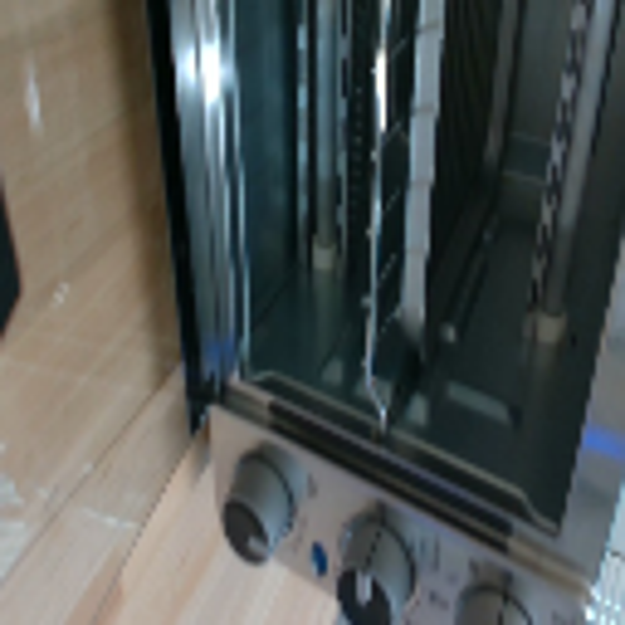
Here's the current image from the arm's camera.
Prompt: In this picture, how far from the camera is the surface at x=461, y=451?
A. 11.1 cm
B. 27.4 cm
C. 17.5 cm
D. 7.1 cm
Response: B

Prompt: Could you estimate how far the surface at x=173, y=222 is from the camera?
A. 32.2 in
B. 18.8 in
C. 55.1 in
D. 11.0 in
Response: D

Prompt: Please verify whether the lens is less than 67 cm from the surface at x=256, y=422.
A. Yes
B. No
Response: A

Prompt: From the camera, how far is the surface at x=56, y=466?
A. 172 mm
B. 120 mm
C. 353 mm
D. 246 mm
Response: D

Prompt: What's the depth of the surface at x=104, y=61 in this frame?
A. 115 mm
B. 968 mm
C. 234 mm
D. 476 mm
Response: C

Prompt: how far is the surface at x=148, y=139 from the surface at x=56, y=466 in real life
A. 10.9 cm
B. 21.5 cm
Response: A

